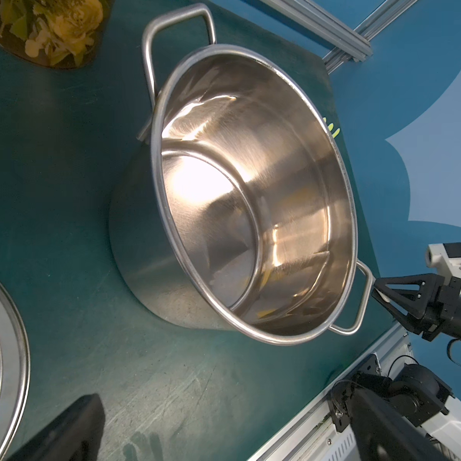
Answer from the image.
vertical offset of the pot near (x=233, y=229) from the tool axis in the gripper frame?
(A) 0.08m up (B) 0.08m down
(B) 0.08m down

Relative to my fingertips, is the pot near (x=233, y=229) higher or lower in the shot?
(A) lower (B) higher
(B) higher

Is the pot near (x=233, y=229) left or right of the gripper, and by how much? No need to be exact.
0.01m to the right

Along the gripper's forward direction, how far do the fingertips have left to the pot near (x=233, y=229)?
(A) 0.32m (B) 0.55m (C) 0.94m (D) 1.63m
(A) 0.32m

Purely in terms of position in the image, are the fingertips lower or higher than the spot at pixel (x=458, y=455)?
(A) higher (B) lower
(A) higher

